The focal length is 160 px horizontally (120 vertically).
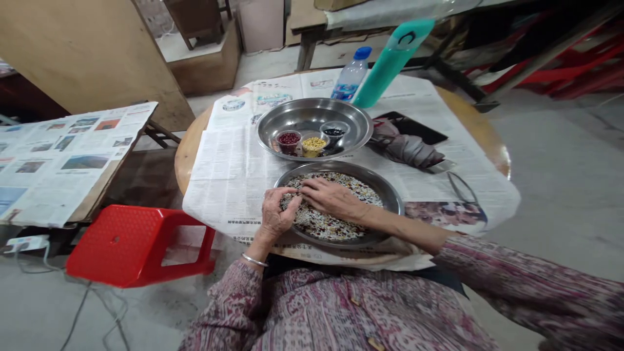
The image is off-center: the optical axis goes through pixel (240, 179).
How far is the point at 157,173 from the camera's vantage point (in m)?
1.291

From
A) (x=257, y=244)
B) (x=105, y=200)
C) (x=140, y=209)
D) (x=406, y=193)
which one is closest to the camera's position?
(x=257, y=244)

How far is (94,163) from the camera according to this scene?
2.425 feet

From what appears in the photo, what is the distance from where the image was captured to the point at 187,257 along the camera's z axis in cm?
89.0

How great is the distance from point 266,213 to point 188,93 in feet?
7.098

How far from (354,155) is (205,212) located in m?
0.443

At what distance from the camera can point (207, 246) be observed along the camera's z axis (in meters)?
0.760

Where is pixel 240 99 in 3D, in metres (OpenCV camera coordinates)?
(0.000, -0.431, 0.634)

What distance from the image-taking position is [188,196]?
0.454 metres

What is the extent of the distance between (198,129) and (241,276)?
0.607 metres

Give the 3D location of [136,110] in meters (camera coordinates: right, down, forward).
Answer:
(-0.606, -0.531, 0.907)

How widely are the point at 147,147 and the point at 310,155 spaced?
156.3cm

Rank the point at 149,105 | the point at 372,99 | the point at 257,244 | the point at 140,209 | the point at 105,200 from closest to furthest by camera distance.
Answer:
the point at 257,244, the point at 372,99, the point at 140,209, the point at 105,200, the point at 149,105

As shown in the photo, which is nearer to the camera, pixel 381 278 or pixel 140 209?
pixel 381 278

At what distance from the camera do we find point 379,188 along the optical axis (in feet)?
1.119

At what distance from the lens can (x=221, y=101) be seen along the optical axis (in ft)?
2.159

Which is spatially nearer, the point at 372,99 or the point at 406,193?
the point at 406,193

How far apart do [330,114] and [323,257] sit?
44.9 centimetres

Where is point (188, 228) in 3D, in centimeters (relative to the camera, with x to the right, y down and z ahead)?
(-32.9, 40.7, 97.8)

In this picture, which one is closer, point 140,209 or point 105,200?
point 140,209

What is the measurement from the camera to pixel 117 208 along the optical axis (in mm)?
592

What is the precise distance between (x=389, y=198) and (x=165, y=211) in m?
0.636

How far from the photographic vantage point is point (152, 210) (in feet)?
1.838
